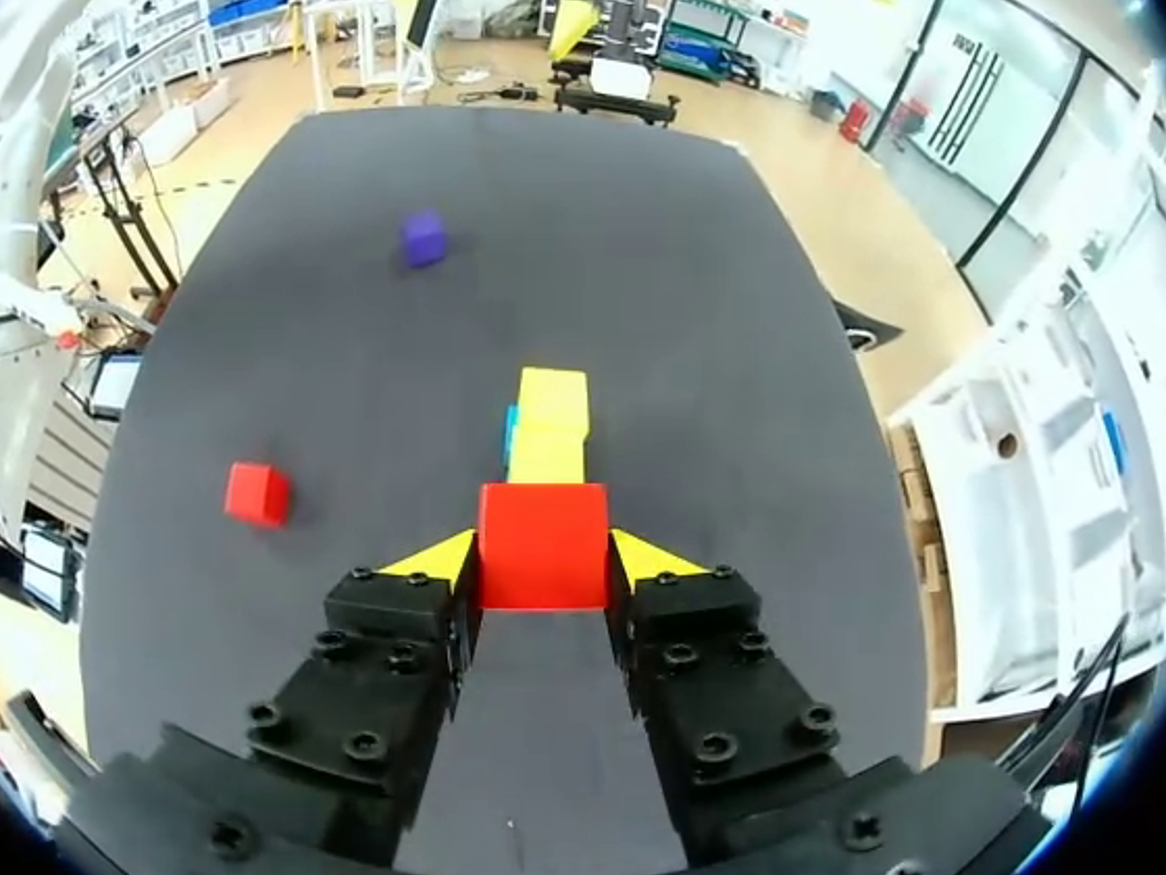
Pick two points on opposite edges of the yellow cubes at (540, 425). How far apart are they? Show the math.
True span ≈ 3.2 cm
Edge pixels: (514, 424), (587, 428)
Span in the image = sqrt((587 - 514)^2 + (428 - 424)^2) = 73 px
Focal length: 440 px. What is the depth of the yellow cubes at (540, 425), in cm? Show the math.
Distance = focal length * true span / span in the image = 440 * 3.2 / 73 = 19.3 cm
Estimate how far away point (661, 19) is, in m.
2.583
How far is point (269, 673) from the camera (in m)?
0.173
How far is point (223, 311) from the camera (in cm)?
30.0
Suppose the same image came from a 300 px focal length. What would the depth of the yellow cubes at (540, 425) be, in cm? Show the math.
Distance = focal length * true span / span in the image = 300 * 3.2 / 73 = 13.2 cm
